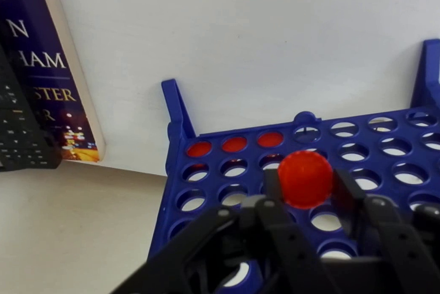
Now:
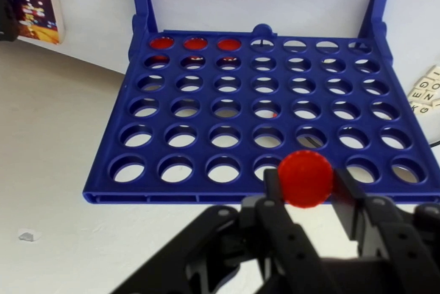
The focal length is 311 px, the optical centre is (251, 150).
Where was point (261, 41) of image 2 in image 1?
[304, 129]
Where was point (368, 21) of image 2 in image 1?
[423, 87]
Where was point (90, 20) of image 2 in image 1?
[128, 132]
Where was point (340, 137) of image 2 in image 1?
hidden
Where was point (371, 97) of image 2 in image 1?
out of view
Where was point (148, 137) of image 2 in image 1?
hidden
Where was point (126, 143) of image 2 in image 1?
hidden
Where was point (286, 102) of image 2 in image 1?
hidden
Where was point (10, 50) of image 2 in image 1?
[57, 169]
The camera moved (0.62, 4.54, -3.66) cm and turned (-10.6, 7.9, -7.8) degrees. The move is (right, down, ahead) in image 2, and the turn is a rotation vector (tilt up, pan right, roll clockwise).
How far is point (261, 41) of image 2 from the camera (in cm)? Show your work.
Same point in image 1: (304, 129)
Lens distortion: small
Without the rotation = (304, 129) rotated by (10.6, -7.9, 7.8) degrees = (268, 75)
Disparity in y = 75 - 41 = 34 px
Pixels from centre = 75 - 150 = -75 px
Depth = (focal length × move down - pixels from centre × move ahead) / disparity = (311 × 4.54 - (-75) × (-3.66)) / 34 = (1411.94 - 274.5) / 34 = 1137.44 / 34 = 33.5 cm
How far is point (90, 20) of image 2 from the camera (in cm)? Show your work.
Same point in image 1: (128, 132)
Lens distortion: small
Without the rotation = (128, 132) rotated by (10.6, -7.9, 7.8) degrees = (78, 48)
Disparity in y = 48 - 20 = 28 px
Pixels from centre = 48 - 150 = -102 px
Depth = (focal length × move down - pixels from centre × move ahead) / disparity = (311 × 4.54 - (-102) × (-3.66)) / 28 = (1411.94 - 373.32) / 28 = 1038.62 / 28 = 37.1 cm
